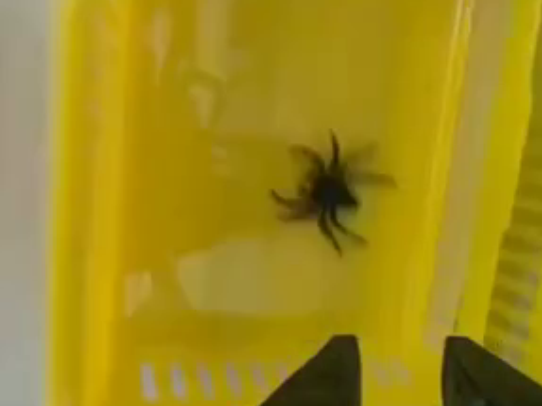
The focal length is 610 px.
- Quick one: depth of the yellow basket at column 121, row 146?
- 15.4cm
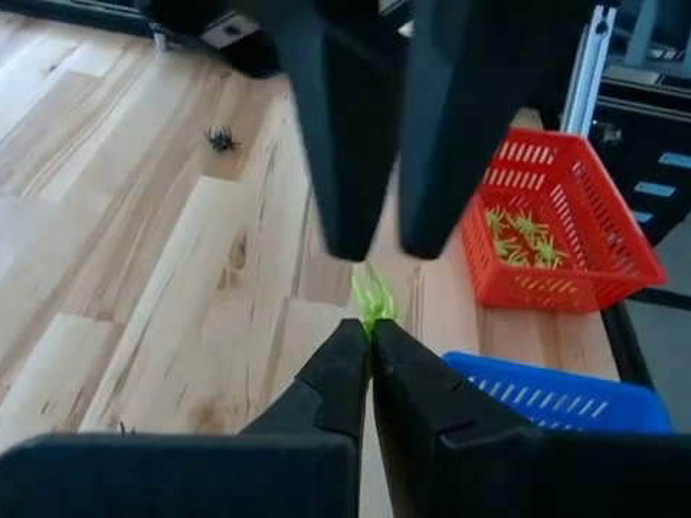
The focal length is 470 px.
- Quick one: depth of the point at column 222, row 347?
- 27.9cm
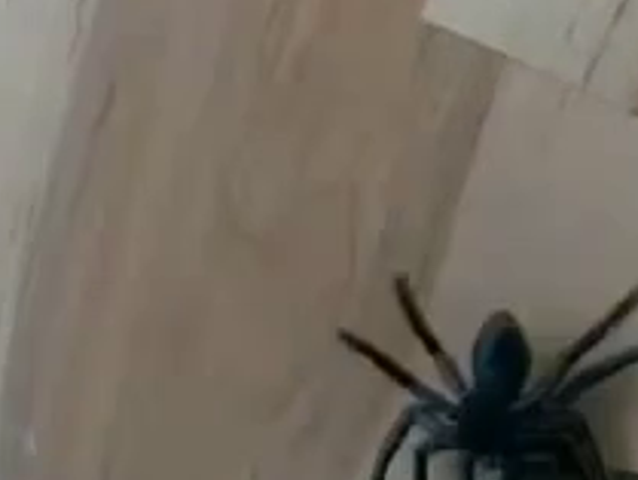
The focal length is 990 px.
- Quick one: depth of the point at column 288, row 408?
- 9.9cm
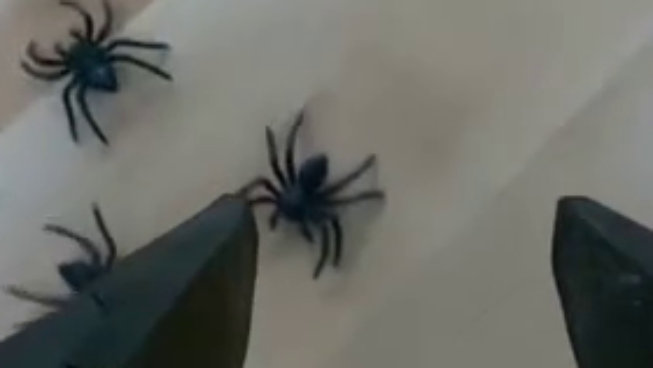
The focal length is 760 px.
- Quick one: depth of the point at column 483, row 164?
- 16.6cm
